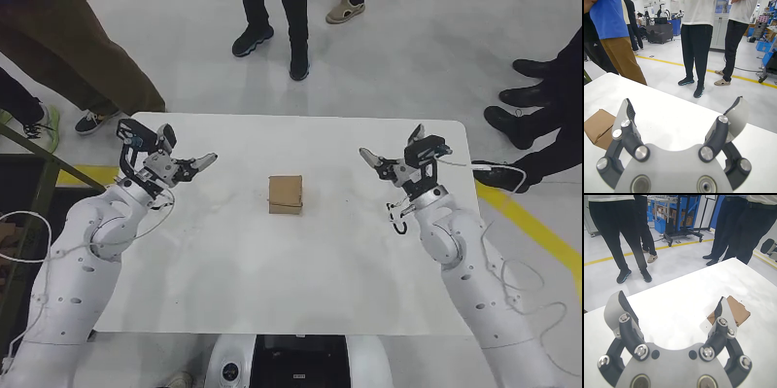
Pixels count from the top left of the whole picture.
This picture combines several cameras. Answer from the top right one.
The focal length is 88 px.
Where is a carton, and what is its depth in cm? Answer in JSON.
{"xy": [599, 126], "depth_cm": 22.1}
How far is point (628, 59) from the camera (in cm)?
83.7
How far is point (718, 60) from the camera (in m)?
2.208
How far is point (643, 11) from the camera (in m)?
3.814
